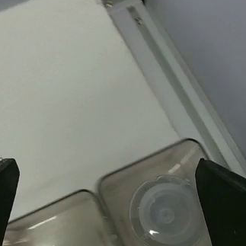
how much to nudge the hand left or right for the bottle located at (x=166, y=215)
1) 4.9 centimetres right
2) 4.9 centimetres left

1

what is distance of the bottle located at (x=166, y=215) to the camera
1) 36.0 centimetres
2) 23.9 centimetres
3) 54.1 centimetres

2

